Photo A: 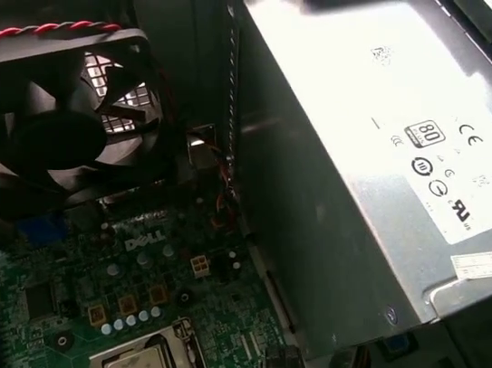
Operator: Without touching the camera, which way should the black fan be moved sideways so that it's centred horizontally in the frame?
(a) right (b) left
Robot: (a)
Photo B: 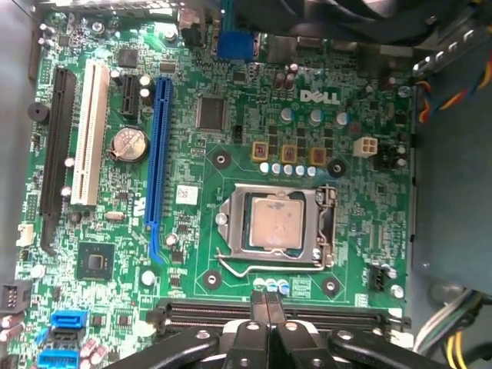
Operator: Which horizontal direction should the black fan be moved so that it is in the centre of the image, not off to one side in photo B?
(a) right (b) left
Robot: (b)
